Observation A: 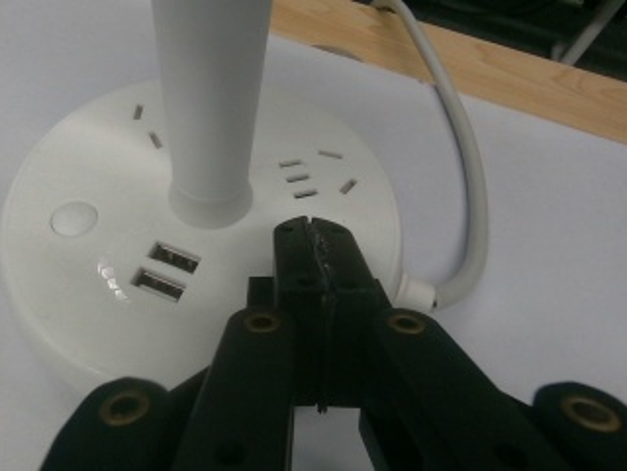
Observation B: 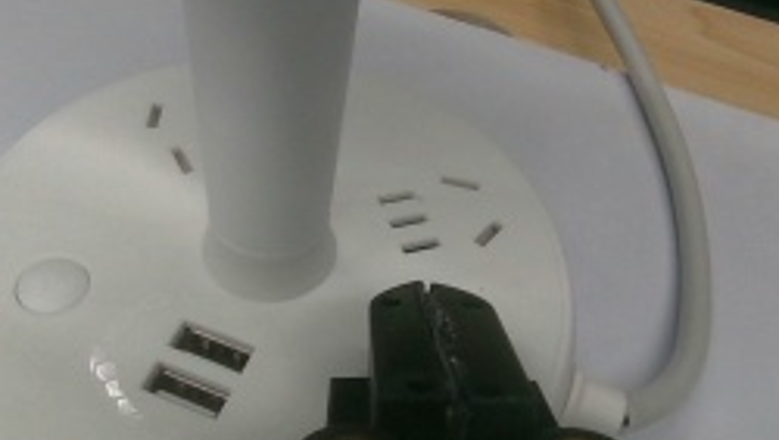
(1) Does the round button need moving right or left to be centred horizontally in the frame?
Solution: right
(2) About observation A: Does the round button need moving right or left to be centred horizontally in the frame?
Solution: right
